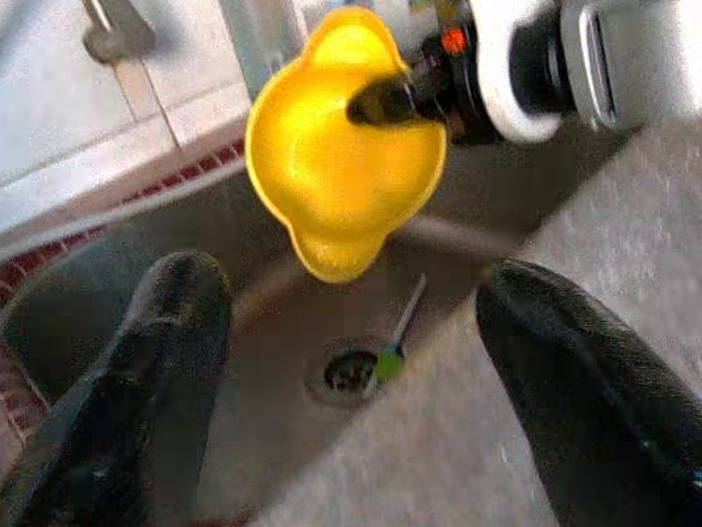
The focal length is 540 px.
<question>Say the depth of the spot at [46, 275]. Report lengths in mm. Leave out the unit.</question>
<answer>379</answer>
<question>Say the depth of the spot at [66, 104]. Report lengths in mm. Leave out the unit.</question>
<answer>445</answer>
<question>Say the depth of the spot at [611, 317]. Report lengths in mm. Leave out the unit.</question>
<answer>78</answer>
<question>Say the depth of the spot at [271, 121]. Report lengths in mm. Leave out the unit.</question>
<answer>307</answer>
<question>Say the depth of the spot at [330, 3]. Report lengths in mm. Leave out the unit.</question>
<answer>568</answer>
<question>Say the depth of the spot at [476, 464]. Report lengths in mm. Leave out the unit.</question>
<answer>132</answer>
